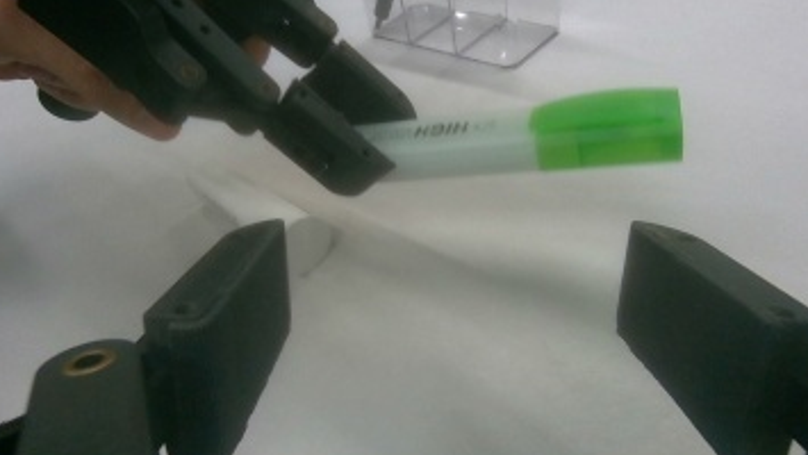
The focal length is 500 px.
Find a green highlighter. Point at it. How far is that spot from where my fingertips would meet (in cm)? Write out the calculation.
Where the fingertips would meet: at (448, 245), depth ≈ 11.2 cm
Green highlighter: at (608, 128), depth ≈ 14.0 cm
Ahead = object depth - fingertip depth = 14.0 - 11.2 = 2.8 cm
Right of the fingertips ≈ 4.8 cm
Down from the fingertips ≈ -3.1 cm
Straight-line distance = sqrt(ahead^2 + right^2 + down^2) = sqrt(2.8^2 + 4.8^2 + (-3.1)^2) = 6.4 cm
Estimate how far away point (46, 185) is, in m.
0.305
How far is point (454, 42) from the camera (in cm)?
31.7
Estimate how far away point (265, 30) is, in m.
0.179
